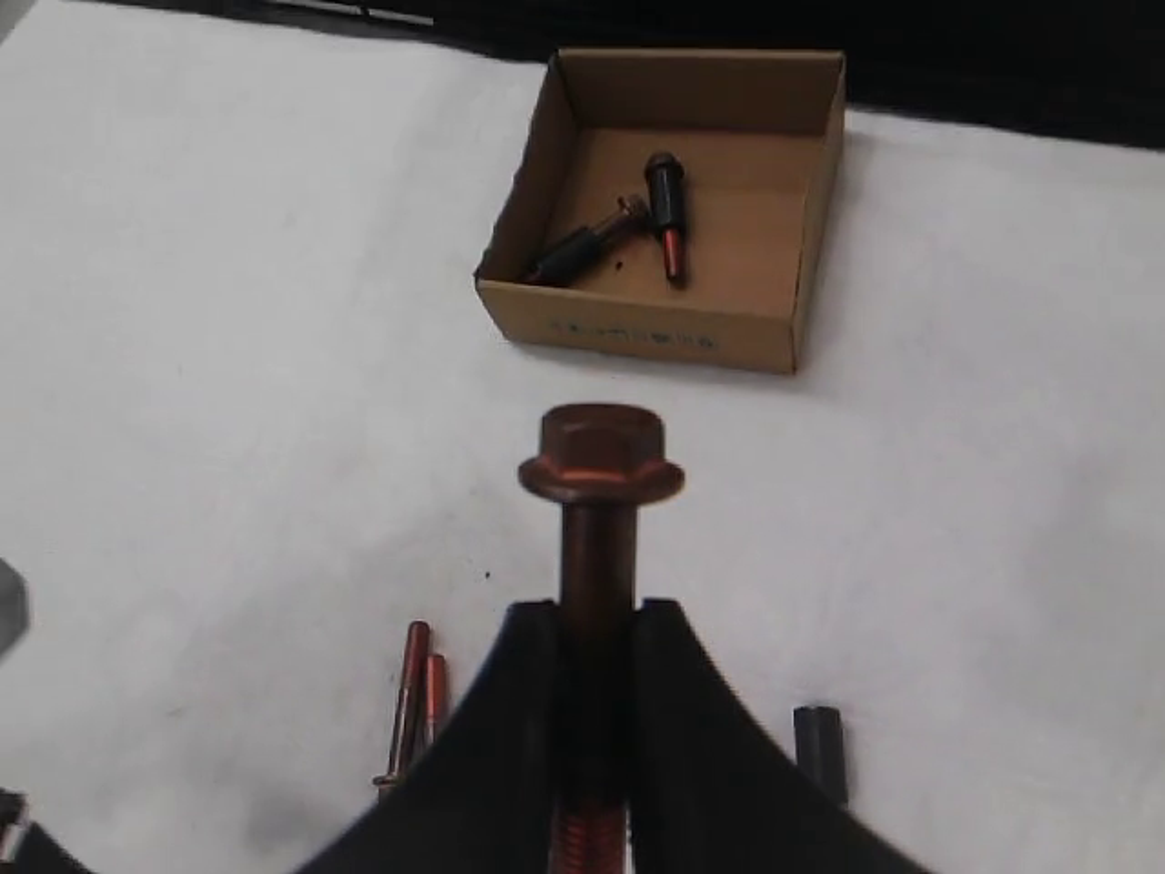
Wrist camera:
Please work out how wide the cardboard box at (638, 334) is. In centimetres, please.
15.2

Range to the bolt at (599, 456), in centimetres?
10.0

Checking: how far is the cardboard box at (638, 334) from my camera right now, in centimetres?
42.2

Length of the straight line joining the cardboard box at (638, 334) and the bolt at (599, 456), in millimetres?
324

